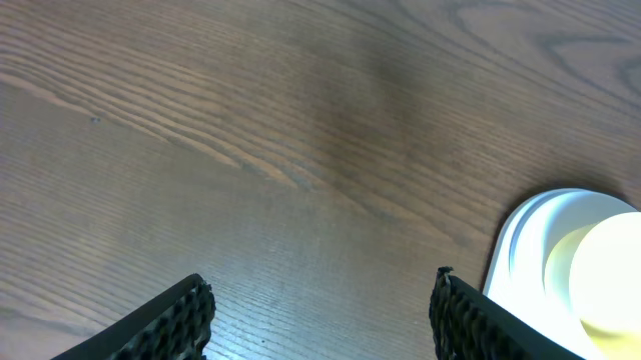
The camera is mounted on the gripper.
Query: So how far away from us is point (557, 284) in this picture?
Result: roughly 0.250 meters
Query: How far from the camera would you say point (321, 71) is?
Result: roughly 0.342 meters
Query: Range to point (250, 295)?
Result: roughly 0.299 meters
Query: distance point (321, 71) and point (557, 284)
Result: roughly 0.284 meters
